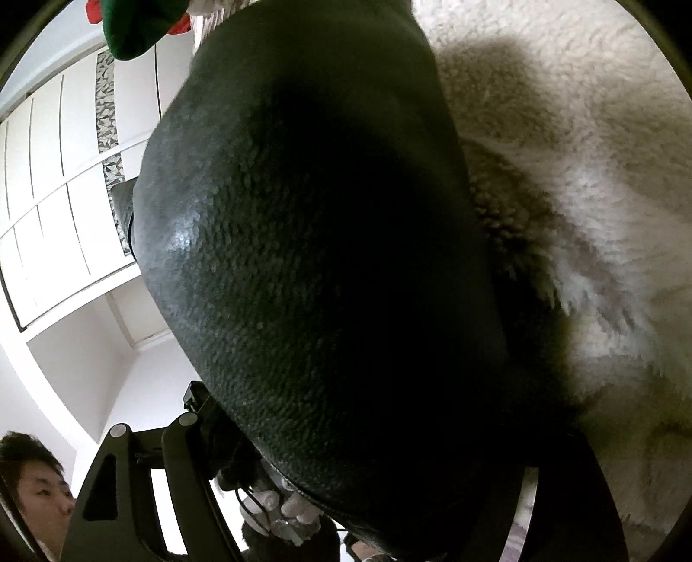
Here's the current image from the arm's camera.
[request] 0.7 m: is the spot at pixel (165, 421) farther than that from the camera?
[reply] yep
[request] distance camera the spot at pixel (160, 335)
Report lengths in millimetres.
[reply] Depth: 2588 mm.
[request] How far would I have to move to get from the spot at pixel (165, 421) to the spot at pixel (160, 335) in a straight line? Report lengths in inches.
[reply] roughly 50.1 in
